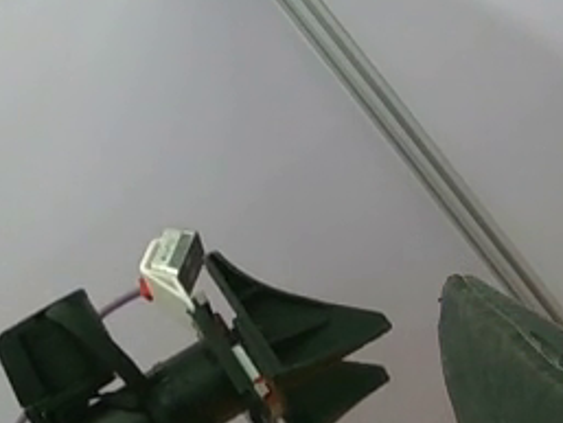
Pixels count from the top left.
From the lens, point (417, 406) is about 0.958 m away.
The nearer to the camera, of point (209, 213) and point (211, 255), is point (211, 255).
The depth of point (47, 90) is 0.901 m.
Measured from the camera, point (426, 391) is 0.965 m away.
